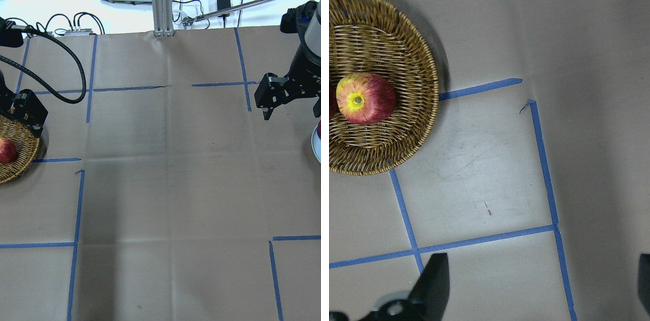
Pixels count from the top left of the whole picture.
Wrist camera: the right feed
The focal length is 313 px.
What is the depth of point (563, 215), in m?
0.494
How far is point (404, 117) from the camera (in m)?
0.459
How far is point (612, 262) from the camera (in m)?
0.510
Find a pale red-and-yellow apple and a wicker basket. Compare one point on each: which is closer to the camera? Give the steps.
Pale red-and-yellow apple: at (365, 98), depth ≈ 39.3 cm
Wicker basket: at (402, 46), depth ≈ 43.7 cm
Depths: 39.3 < 43.7
Closer: pale red-and-yellow apple
